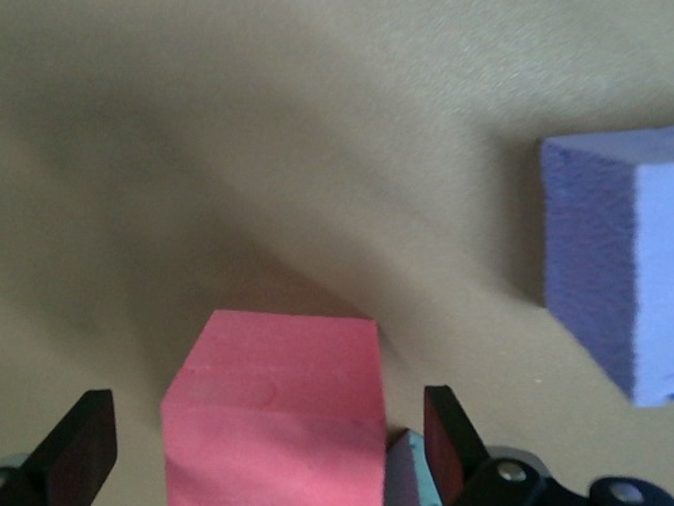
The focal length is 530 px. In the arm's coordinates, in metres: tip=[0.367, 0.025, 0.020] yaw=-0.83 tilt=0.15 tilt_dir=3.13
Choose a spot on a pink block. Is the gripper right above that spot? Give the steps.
Pink block: pixel (273, 403)
Going straight down, the gripper lands at: (270, 393)
Offset right in the image ≈ 0.005 m
Offset up in the image ≈ 0.014 m
Image right, in the arm's axes = (cos(yaw), sin(yaw)) = (cos(-0.83), sin(-0.83)) = (0.675, -0.738)
Image up, in the arm's axes = (-sin(yaw), cos(yaw)) = (0.738, 0.675)
Move = offset right × image right + offset up × image up = 0.005 × (0.675, -0.738) + 0.014 × (0.738, 0.675) = (0.014, 0.006) m
New position = tip + move = (0.367, 0.025) + (0.014, 0.006) = (0.381, 0.031) m
Distance to move = √(0.014² + 0.006²) = 0.015 m
Lined up (within 0.02 m)? 0.015 < 0.02, so yes
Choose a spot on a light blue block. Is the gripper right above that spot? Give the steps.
Light blue block: pixel (408, 486)
Going straight down, the gripper lands at: (270, 393)
Offset right in the image ≈ 0.044 m
Offset up in the image ≈ -0.035 m
Image right, in the arm's axes = (cos(yaw), sin(yaw)) = (cos(-0.83), sin(-0.83)) = (0.675, -0.738)
Image up, in the arm's axes = (-sin(yaw), cos(yaw)) = (0.738, 0.675)
Move = offset right × image right + offset up × image up = 0.044 × (0.675, -0.738) + (-0.035) × (0.738, 0.675) = (0.004, -0.056) m
New position = tip + move = (0.367, 0.025) + (0.004, -0.056) = (0.371, -0.031) m
Distance to move = √(0.004² + (-0.056)²) = 0.056 m
Lined up (within 0.02 m)? 0.056 ≥ 0.02, so no
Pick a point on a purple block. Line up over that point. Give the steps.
Purple block: pixel (642, 201)
Going straight down, the gripper lands at: (270, 393)
Offset right in the image ≈ 0.088 m
Offset up in the image ≈ 0.068 m
Image right, in the arm's axes = (cos(yaw), sin(yaw)) = (cos(-0.83), sin(-0.83)) = (0.675, -0.738)
Image up, in the arm's axes = (-sin(yaw), cos(yaw)) = (0.738, 0.675)
Move = offset right × image right + offset up × image up = 0.088 × (0.675, -0.738) + 0.068 × (0.738, 0.675) = (0.110, -0.019) m
New position = tip + move = (0.367, 0.025) + (0.110, -0.019) = (0.477, 0.006) m
Distance to move = √(0.110² + (-0.019)²) = 0.112 m
Lined up before the move (within 0.02 m)? 0.112 ≥ 0.02, so no
